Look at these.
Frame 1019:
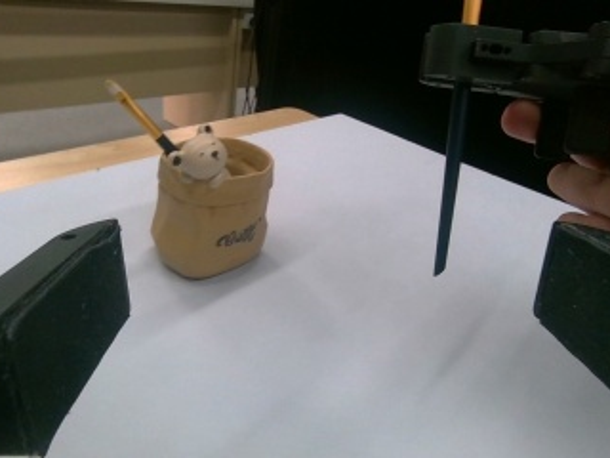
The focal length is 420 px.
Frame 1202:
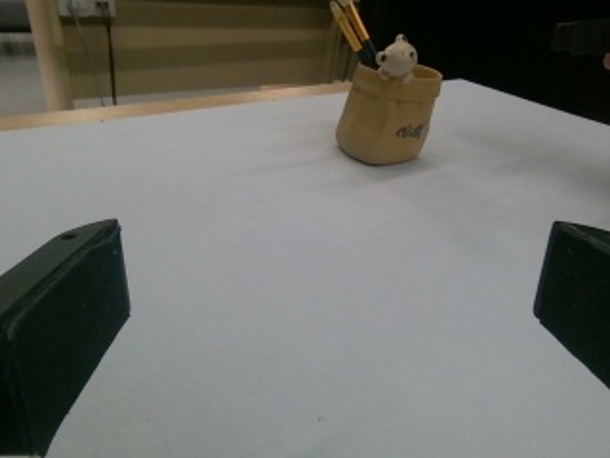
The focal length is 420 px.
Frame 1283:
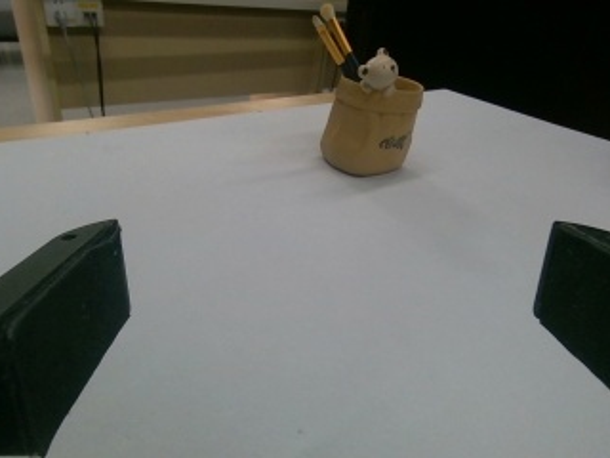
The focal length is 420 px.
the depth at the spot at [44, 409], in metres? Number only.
0.061

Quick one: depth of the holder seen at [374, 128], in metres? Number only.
0.355

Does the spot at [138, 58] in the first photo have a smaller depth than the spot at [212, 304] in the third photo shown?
No

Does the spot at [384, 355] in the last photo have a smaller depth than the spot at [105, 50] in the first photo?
Yes

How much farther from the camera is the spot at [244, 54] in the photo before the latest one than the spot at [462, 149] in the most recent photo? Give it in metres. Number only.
1.281

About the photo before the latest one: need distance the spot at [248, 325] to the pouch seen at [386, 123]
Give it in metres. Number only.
0.225

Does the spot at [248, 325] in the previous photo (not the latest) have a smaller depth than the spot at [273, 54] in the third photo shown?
Yes

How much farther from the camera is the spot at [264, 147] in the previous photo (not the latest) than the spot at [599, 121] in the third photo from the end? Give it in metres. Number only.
0.187

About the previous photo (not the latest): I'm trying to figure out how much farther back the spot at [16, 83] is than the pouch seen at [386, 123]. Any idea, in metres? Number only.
2.139

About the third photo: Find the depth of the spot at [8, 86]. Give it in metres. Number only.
2.546

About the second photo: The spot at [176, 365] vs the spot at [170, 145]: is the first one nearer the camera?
Yes

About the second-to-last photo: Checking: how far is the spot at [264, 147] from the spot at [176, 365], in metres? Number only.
0.243

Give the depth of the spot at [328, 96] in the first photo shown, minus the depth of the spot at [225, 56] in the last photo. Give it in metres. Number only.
-0.261

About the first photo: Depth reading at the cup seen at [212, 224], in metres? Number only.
0.265

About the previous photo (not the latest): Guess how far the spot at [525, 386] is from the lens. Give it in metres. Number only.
0.191

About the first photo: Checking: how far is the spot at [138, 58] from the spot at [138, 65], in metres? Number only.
0.029

